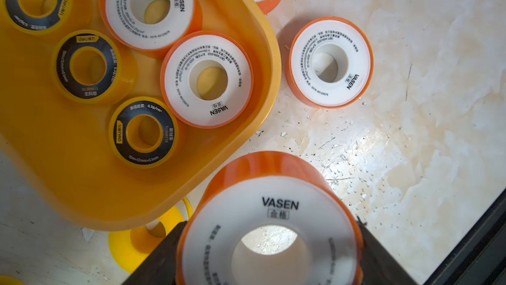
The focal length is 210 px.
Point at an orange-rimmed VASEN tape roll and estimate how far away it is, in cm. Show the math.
Pixel: (269, 192)
Endpoints: (182, 231), (360, 231)
Size in the image = 360 - 182 = 178 px
Real size ≈ 6.1 cm
Depth = focal length × real size / size in the image = 210 × 6.1 / 178 = 7.2 cm
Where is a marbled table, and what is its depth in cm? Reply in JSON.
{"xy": [451, 33], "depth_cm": 20.2}
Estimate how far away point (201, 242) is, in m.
0.071
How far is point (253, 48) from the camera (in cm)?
15.8
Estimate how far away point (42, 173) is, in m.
0.121
